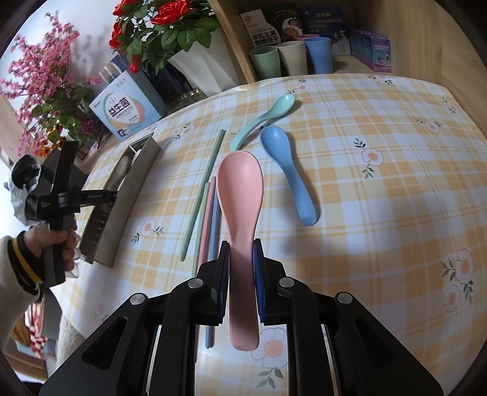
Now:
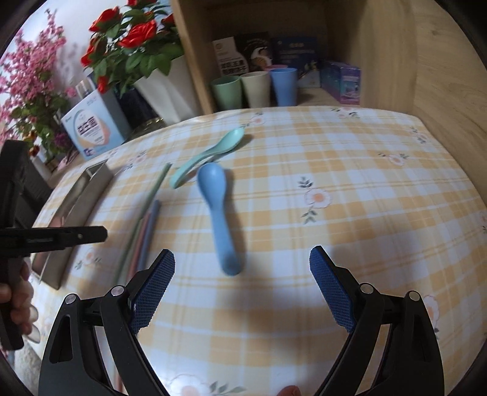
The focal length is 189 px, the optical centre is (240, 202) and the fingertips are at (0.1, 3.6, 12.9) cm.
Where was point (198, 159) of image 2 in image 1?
[256, 123]
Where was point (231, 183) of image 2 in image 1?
[293, 144]
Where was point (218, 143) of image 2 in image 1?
[271, 108]
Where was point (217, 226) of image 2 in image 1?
[292, 181]
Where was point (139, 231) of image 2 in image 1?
[206, 194]
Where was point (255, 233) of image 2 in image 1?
[324, 187]
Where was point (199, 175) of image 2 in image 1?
[261, 137]
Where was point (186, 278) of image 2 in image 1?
[265, 232]
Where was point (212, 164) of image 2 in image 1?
[272, 127]
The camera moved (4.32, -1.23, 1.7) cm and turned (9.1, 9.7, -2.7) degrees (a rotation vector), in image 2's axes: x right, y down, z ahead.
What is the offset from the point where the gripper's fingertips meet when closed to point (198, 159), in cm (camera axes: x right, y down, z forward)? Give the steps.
Same point in image 1: (256, 123)
Lens distortion: too large to triangulate
Estimated depth ≈ 26.5 cm
Right of the camera ≈ -6.1 cm
Down from the camera ≈ -6.2 cm
Offset = (right, down, depth) − fingertips = (-6.1, -6.2, 26.5) − (0.1, 3.6, 12.9) = (-6.2, -9.8, 13.6) cm
Between the fingers? no
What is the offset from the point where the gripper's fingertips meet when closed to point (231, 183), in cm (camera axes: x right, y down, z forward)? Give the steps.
Same point in image 1: (293, 144)
Lens distortion: too large to triangulate
Estimated depth ≈ 24.3 cm
Right of the camera = (x − centre x) × depth ÷ focal length = (231 − 240) × 24.3 ÷ 189 = -1.2 cm
Down from the camera = (y − centre y) × depth ÷ focal length = (183 − 202) × 24.3 ÷ 189 = -2.4 cm
Offset = (right, down, depth) − fingertips = (-1.2, -2.4, 24.3) − (0.1, 3.6, 12.9) = (-1.3, -6.0, 11.4) cm
Between the fingers? no
